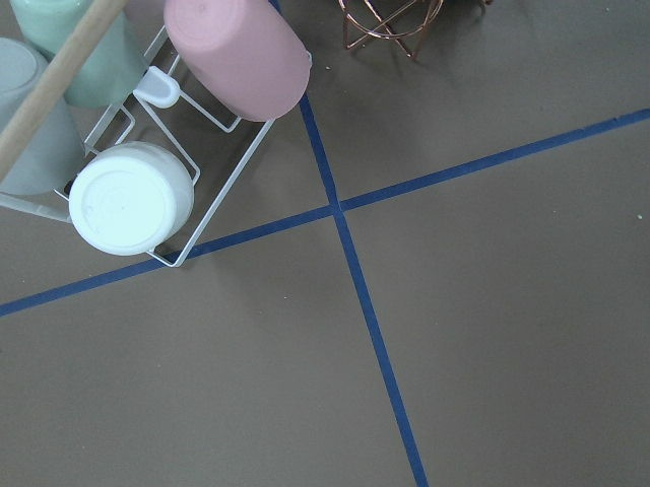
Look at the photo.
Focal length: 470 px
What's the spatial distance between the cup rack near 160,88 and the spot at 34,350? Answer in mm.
294 mm.
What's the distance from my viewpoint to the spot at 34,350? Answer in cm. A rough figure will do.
43 cm.
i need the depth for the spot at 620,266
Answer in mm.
422 mm.
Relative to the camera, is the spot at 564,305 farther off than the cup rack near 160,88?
Yes.
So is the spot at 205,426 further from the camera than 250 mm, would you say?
Yes.
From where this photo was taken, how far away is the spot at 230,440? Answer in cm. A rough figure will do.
42 cm.
